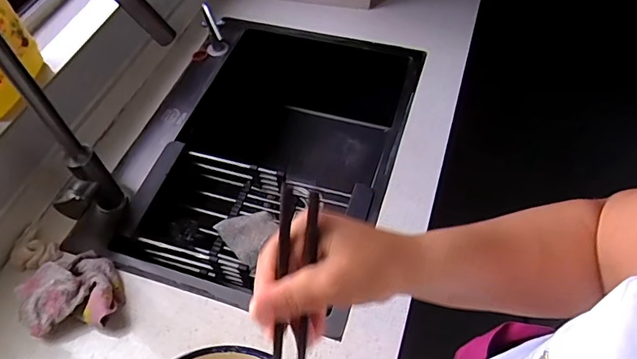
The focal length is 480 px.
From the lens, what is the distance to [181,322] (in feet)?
2.26

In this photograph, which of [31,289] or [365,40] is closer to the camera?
[31,289]

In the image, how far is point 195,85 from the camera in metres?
1.01

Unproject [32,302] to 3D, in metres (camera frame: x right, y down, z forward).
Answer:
(-0.396, 0.170, 0.651)

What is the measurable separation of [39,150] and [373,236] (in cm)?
71.3

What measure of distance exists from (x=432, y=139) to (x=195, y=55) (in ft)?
1.84

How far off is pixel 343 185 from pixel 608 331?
0.90 m

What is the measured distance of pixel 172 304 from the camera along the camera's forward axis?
27.64 inches

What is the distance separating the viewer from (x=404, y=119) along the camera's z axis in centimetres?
90.7

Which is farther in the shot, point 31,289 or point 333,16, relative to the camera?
point 333,16

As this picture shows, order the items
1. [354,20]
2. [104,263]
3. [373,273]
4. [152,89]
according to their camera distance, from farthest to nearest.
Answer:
[354,20]
[152,89]
[104,263]
[373,273]

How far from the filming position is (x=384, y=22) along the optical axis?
1.13m

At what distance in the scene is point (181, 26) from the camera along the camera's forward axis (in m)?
1.11

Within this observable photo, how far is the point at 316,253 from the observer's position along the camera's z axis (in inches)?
12.82

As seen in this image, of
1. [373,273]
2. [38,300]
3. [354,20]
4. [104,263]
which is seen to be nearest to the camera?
[373,273]

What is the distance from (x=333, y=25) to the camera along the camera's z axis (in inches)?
43.95

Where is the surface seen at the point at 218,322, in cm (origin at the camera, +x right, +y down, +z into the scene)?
(-14.5, 20.5, 68.2)

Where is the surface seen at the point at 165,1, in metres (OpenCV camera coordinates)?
(-0.350, -0.405, 1.088)

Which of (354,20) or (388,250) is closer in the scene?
(388,250)

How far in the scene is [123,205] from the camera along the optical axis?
32.06 inches

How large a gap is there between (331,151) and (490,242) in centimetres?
80.7

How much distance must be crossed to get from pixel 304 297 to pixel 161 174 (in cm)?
61.2

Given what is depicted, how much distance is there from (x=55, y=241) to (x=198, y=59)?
1.652 ft
